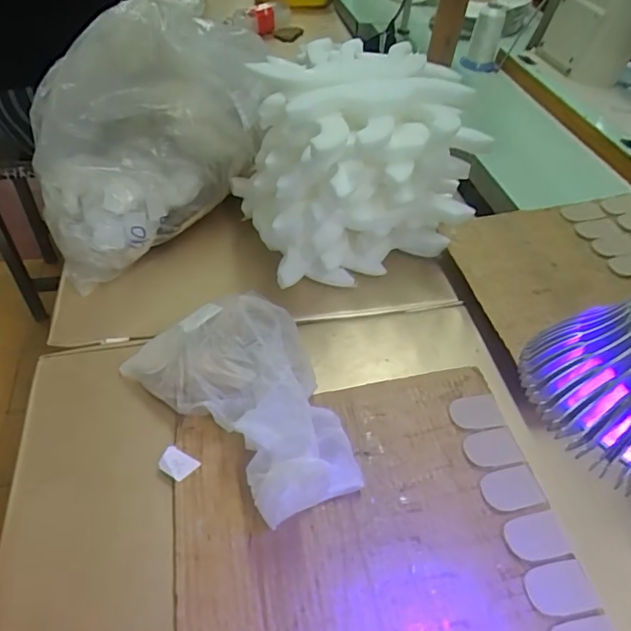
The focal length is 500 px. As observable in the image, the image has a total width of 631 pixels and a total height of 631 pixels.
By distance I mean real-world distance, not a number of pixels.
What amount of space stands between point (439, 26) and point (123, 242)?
24.26 inches

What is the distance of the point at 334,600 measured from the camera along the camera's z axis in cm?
34.4

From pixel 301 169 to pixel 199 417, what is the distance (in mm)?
246

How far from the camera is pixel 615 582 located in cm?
36.4

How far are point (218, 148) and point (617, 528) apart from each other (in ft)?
1.77

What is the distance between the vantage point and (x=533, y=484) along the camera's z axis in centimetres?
40.4

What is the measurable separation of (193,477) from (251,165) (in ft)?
1.26

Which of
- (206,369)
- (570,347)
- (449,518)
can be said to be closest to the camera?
(570,347)

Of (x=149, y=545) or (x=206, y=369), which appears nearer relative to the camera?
(x=149, y=545)

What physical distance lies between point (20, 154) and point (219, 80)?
0.68m

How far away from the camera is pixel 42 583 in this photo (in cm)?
34.2

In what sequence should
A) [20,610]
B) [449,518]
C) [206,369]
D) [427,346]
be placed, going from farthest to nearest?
1. [427,346]
2. [206,369]
3. [449,518]
4. [20,610]

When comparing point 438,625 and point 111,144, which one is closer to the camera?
point 438,625

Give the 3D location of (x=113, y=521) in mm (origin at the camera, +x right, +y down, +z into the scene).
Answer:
(-152, 155, 377)

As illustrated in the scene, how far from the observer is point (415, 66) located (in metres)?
0.55

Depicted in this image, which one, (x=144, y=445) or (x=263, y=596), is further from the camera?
(x=144, y=445)

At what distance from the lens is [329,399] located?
0.45 meters

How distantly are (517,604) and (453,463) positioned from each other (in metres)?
0.11

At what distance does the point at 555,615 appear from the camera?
0.34 meters

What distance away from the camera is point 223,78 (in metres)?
0.53

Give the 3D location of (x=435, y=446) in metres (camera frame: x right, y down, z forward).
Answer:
(0.102, 0.112, 0.428)

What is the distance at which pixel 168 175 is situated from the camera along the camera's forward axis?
0.55 meters

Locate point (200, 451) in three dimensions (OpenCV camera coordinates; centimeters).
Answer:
(-9.5, 11.2, 41.2)
